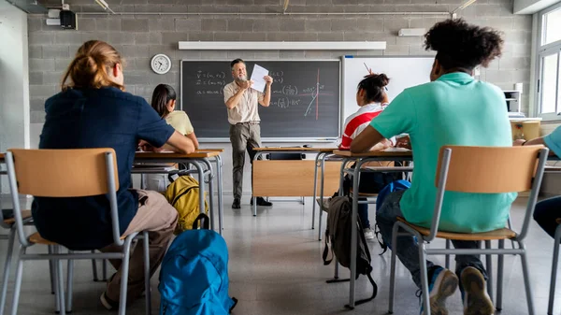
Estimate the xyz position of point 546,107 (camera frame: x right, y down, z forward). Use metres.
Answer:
(3.58, -0.67, 5.37)

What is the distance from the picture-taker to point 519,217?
384 centimetres

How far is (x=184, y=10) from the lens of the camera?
17.8ft

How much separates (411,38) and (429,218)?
4727 millimetres

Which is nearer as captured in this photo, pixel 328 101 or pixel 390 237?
pixel 390 237

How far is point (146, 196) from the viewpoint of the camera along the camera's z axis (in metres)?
1.53

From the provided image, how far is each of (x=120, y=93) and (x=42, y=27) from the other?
511 cm

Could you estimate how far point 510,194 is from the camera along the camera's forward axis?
1341 millimetres

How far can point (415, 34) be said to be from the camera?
17.8 ft

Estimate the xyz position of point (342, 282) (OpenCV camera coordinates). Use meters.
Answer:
(0.32, 0.64, 2.03)

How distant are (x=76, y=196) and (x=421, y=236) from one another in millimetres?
1111

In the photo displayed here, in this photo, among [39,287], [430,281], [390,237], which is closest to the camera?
[430,281]

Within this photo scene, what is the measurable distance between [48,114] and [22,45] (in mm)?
4944

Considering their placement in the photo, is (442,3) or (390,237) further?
(442,3)

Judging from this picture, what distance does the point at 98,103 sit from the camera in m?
1.30

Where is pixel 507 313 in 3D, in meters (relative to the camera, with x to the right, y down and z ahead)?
(0.95, 0.65, 1.67)

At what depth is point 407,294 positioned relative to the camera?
1888 millimetres

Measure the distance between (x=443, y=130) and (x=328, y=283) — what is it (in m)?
1.06

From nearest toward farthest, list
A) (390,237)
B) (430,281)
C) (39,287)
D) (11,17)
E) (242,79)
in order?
(430,281) → (390,237) → (39,287) → (242,79) → (11,17)

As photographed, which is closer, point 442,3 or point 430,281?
point 430,281

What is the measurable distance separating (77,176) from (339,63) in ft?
15.5

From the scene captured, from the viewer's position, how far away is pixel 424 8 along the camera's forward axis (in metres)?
5.54

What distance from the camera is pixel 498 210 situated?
1312mm
